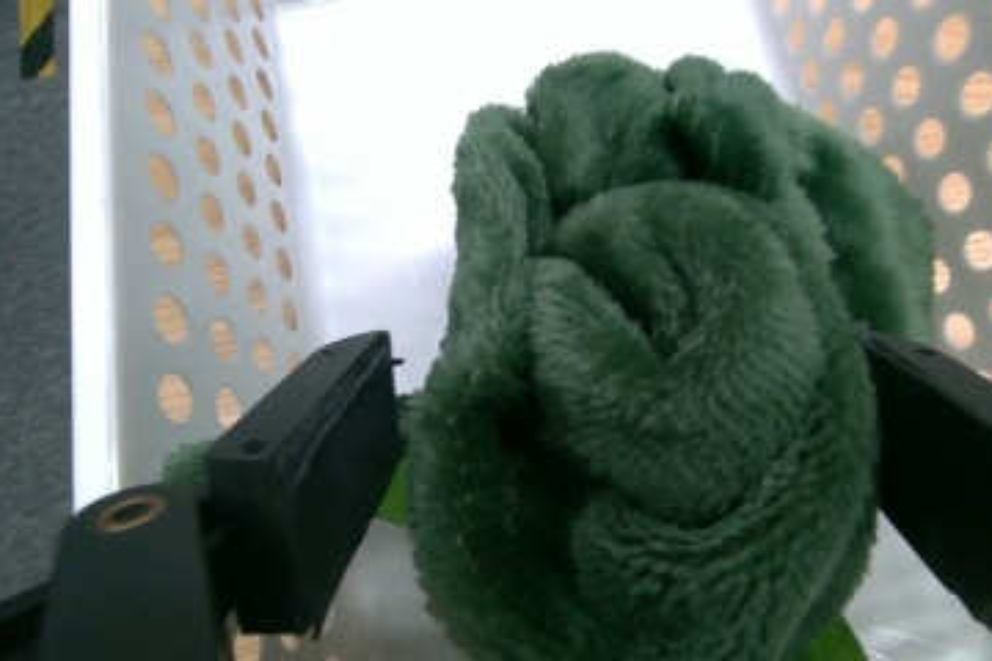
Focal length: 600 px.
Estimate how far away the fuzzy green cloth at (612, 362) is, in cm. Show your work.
True size: about 5.0 cm
Opposite edges: (447, 329), (871, 414)
Apparent size = sqrt((871 - 447)^2 + (414 - 329)^2) = 432 px
Depth = focal length * true size / apparent size = 600 * 5.0 / 432 = 6.9 cm
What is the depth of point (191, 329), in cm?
10.9
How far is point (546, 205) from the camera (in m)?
0.099
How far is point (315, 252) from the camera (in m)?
0.171
